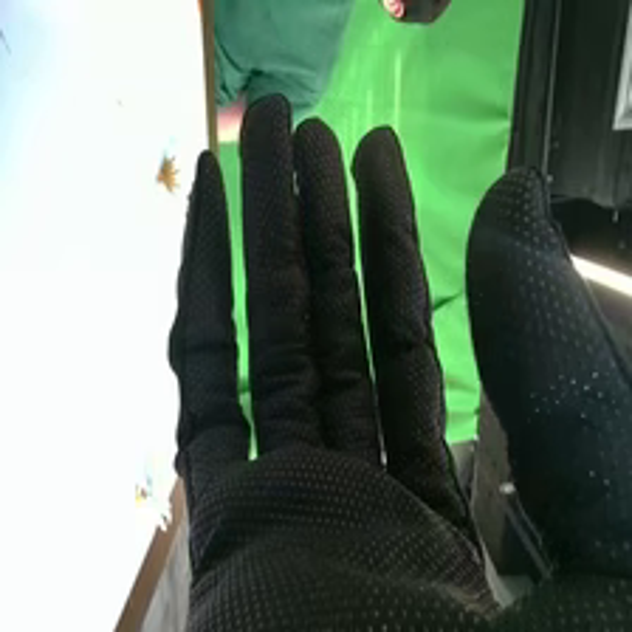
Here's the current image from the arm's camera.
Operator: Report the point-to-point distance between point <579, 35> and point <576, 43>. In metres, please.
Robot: 0.04 m
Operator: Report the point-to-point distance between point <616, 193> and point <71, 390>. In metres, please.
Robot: 3.04 m
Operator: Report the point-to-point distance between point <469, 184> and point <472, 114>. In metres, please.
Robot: 0.18 m
